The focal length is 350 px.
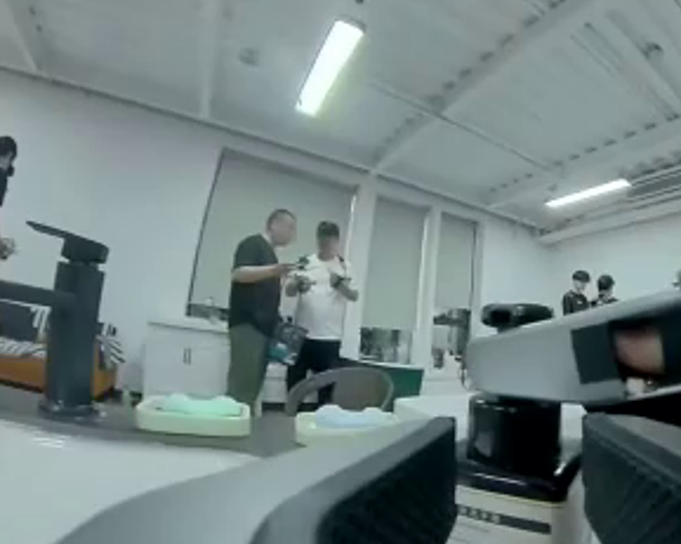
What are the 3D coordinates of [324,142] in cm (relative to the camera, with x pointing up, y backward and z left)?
(141.6, -402.7, 24.1)

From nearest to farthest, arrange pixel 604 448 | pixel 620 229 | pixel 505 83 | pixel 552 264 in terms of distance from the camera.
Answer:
pixel 604 448, pixel 505 83, pixel 620 229, pixel 552 264

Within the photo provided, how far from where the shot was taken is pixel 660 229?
113.62 inches

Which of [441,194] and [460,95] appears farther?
[441,194]

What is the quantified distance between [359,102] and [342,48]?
2.740 ft

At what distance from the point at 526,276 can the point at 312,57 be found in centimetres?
364.2

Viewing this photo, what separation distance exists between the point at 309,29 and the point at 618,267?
4.03 meters

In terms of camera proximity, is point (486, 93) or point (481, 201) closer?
point (486, 93)

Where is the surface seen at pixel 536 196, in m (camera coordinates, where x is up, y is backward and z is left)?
(0.969, -3.954, -2.383)

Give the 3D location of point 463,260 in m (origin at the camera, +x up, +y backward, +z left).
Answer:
(0.143, -4.408, -1.525)

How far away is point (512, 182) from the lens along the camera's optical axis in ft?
13.42

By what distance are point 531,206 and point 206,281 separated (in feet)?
12.51

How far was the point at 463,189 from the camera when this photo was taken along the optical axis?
4.36 meters

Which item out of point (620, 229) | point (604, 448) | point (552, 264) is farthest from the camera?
point (552, 264)

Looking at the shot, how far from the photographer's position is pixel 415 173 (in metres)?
4.29

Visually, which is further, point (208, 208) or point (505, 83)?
point (208, 208)

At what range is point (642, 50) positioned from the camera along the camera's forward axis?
5.561ft

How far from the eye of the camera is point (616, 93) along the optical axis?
7.263 feet

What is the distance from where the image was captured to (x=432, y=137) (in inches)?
136.49

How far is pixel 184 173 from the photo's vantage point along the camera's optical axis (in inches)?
148.47

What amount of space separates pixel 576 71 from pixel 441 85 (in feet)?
3.83

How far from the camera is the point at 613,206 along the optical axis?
3.36 meters

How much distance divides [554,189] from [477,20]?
8.501 feet
